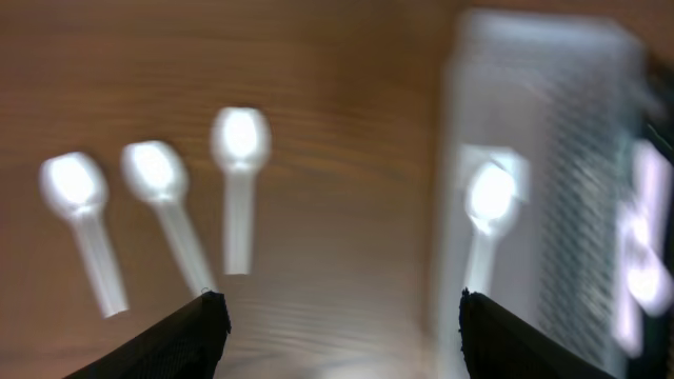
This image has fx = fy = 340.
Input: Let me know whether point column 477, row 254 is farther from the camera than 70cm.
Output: no
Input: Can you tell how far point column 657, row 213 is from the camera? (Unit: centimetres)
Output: roughly 34.5cm
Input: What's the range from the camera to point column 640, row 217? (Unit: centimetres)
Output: roughly 34.6cm
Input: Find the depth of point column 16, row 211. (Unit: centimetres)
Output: roughly 35.3cm
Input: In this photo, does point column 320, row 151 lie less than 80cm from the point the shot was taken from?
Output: yes
